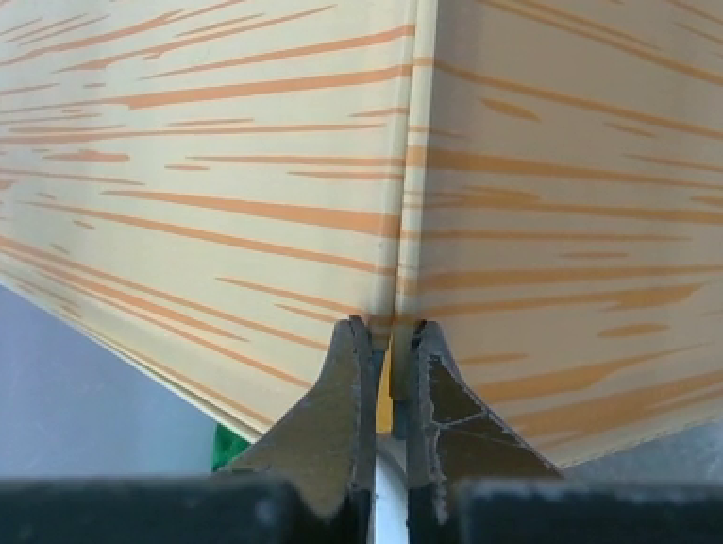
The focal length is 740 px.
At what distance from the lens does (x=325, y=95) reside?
6.18 inches

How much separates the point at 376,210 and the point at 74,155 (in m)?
0.17

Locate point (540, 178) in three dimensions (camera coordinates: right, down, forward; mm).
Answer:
(41, -21, 164)

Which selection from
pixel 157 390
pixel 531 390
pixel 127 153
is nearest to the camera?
pixel 531 390

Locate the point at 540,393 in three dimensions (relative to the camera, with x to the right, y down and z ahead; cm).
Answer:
(4.4, 2.9, 17.7)

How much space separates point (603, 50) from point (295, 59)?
0.07 metres

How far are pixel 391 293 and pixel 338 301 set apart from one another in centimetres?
1.3

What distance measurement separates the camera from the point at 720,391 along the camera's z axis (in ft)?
0.76

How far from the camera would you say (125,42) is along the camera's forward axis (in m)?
0.24

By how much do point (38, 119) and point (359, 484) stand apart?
0.28m

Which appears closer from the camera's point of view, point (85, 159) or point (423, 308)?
point (423, 308)

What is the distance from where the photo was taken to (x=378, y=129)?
0.14m

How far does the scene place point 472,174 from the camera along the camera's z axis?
150mm

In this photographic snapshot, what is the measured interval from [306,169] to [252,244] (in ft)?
0.09

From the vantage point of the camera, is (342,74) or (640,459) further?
(640,459)

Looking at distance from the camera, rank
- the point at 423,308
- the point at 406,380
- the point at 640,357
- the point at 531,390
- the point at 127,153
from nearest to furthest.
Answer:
1. the point at 406,380
2. the point at 423,308
3. the point at 531,390
4. the point at 640,357
5. the point at 127,153

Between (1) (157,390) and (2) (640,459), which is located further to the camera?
(1) (157,390)

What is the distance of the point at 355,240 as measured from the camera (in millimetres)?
149

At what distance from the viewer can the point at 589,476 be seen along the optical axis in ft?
1.53

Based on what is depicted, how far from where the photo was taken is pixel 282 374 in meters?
0.17

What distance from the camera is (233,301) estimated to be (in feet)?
0.60

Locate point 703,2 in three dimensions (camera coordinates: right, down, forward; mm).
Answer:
(93, -73, 193)

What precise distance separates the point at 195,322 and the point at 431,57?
0.323 feet
